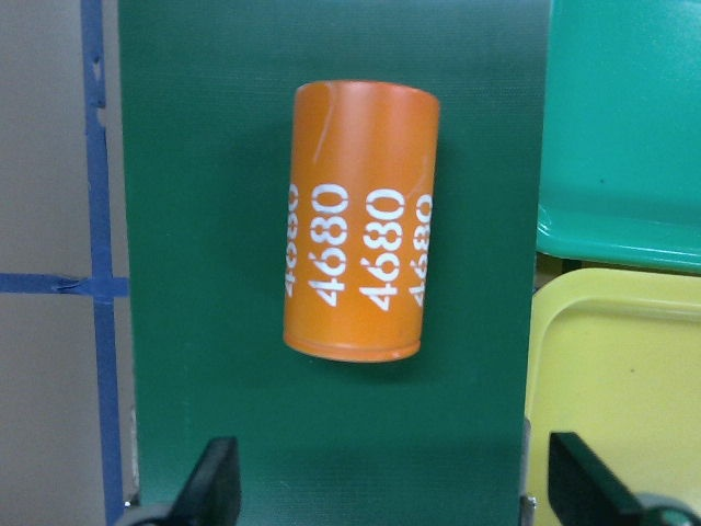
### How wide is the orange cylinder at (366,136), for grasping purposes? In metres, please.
0.043 m.

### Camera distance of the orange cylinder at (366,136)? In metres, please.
0.142 m.

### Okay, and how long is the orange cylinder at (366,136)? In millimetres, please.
79 mm.

